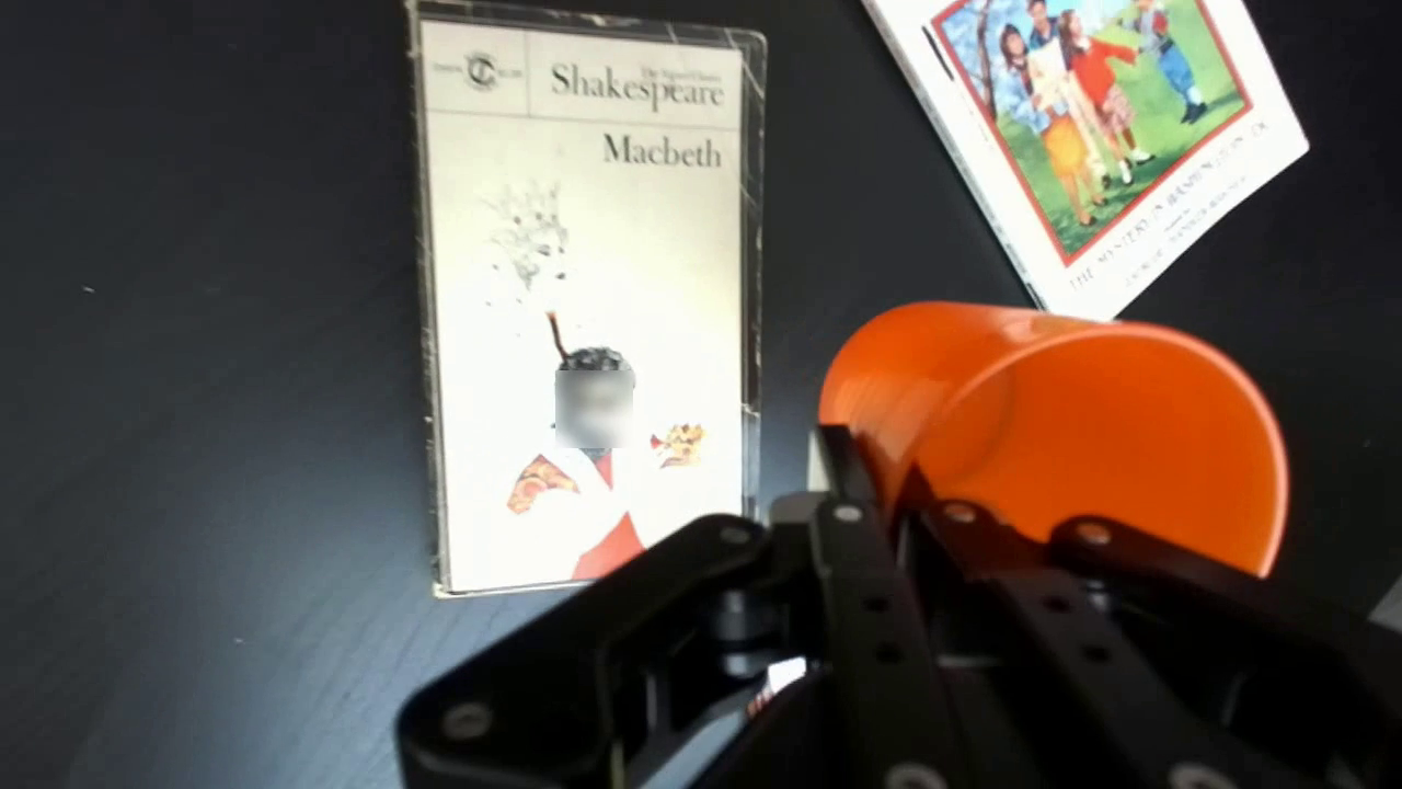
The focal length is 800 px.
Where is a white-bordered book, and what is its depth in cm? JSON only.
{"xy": [1124, 137], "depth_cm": 31.6}
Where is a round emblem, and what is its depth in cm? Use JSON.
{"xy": [482, 72], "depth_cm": 23.4}
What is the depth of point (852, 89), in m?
0.286
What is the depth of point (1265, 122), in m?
0.330
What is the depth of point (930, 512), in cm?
12.9
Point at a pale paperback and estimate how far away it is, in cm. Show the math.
Position in the image: (593, 297)
Edge pixels: (422, 298), (760, 281)
Size in the image = √((760 - 422)² + (298 - 281)²) = 338 px
Actual size ≈ 10.7 cm
Depth = focal length · actual size / size in the image = 800 · 10.7 / 338 = 25.3 cm
